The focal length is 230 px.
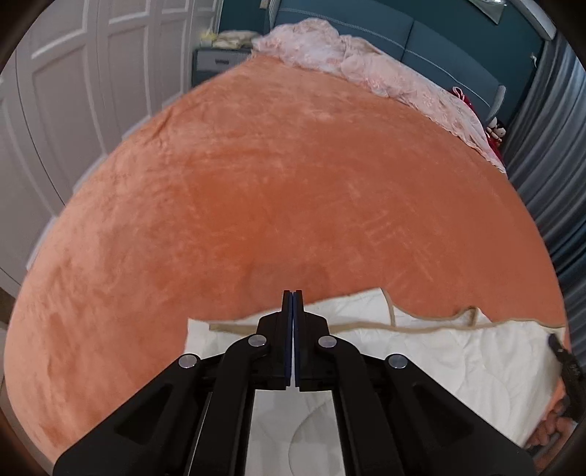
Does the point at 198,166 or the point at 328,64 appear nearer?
the point at 198,166

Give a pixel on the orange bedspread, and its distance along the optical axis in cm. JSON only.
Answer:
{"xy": [278, 190], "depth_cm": 32.6}

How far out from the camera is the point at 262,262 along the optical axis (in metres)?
0.25

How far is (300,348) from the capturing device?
3.00 inches

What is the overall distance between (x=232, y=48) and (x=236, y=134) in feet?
4.22

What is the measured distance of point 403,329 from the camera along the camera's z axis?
0.699 ft

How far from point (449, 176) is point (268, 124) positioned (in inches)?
21.33

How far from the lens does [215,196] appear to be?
29.0 centimetres

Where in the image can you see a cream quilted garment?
(457, 351)

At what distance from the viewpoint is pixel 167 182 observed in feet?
0.93

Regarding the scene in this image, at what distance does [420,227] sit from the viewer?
364mm

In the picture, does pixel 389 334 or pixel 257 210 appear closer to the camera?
pixel 389 334

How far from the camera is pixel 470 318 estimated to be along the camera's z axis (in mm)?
246

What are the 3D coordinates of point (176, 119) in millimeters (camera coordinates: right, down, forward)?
(-244, -249, 379)

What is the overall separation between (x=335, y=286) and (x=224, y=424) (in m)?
0.23

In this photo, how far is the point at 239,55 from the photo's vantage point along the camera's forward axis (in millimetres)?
1090

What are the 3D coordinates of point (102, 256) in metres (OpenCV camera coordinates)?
(-0.226, 0.020, 0.196)

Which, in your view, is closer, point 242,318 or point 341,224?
point 242,318

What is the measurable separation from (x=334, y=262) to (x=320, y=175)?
16.5 cm
